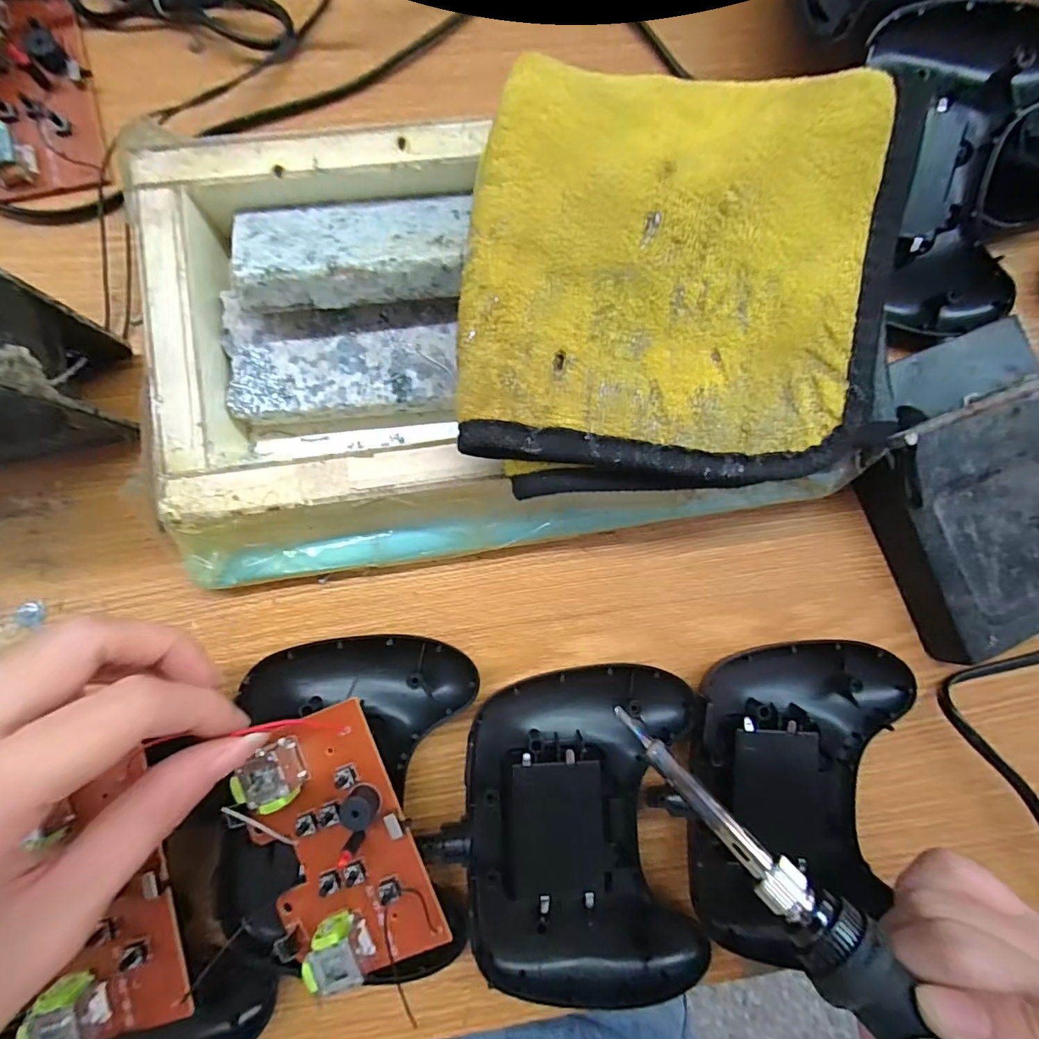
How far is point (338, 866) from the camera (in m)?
0.172
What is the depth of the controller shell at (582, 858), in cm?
20.4
